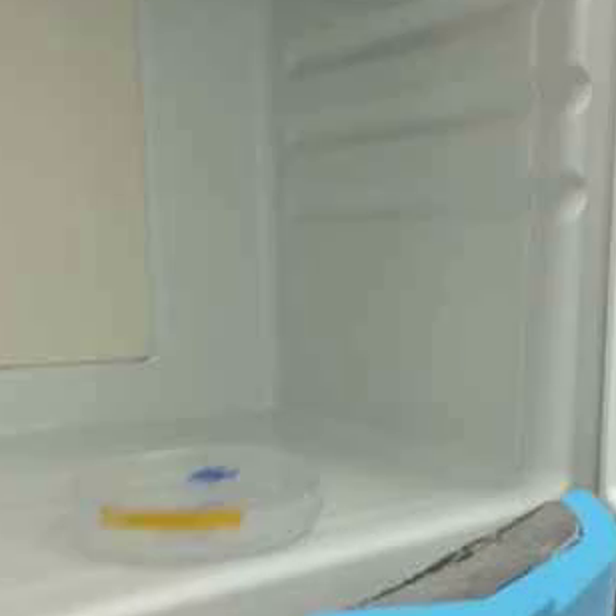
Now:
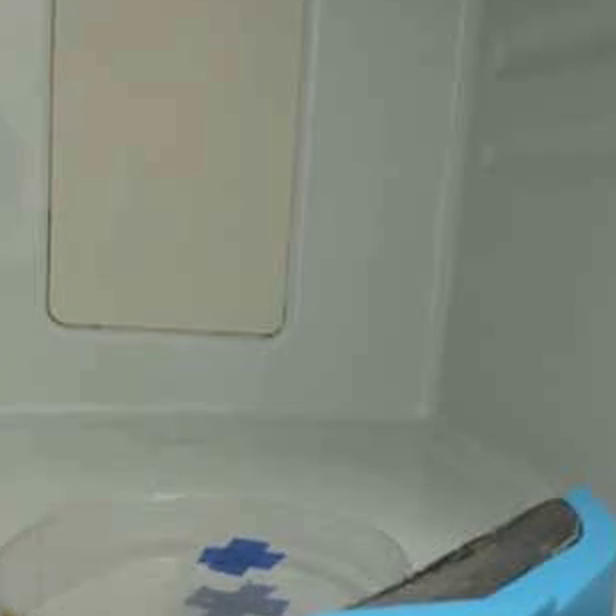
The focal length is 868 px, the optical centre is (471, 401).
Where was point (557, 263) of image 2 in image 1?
[358, 280]
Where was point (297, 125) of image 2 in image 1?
[145, 198]
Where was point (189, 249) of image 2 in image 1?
[73, 299]
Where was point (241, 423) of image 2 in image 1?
[134, 427]
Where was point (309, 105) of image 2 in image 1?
[152, 182]
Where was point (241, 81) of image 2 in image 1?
[99, 170]
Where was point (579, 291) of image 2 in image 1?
[377, 298]
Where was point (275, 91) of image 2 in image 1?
[125, 174]
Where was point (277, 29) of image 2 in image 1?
[121, 129]
